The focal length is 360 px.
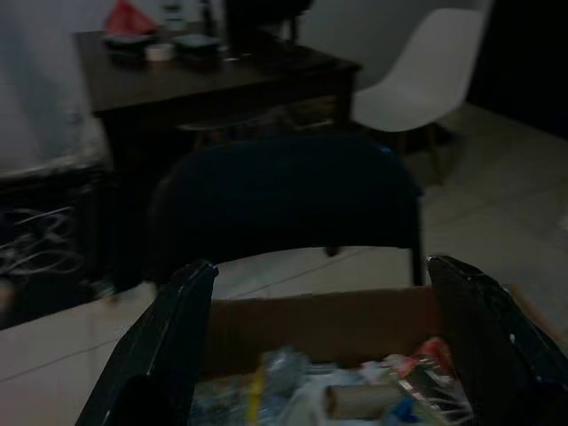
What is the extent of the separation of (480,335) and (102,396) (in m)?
0.077

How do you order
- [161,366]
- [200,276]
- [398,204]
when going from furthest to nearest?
[398,204], [200,276], [161,366]

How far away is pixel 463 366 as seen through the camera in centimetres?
9.0

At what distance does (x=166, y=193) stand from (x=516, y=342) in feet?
1.588

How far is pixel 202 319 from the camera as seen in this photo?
0.096m

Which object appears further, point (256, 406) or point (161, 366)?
point (256, 406)

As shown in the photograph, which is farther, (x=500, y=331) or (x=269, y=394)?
(x=269, y=394)

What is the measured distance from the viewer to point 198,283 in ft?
0.301

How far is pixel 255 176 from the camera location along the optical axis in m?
0.528

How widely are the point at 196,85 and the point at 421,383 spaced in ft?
2.456

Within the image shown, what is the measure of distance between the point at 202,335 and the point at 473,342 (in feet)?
0.218

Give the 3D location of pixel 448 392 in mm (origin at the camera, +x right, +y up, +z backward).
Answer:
(202, -228, -456)

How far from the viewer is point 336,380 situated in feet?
1.672

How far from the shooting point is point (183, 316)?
0.266 ft

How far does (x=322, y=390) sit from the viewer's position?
478 mm

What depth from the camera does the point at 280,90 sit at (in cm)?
88.6

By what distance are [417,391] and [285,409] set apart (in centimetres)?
17.4

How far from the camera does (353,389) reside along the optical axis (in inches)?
18.04

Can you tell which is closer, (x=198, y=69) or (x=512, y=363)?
(x=512, y=363)

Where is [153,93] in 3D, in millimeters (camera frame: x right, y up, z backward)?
(-302, 265, -817)

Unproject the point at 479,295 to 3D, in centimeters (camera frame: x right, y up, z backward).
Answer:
(4.3, -1.9, -8.1)

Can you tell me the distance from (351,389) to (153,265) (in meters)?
0.315

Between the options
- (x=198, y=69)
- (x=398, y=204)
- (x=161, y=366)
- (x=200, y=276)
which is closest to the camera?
(x=161, y=366)
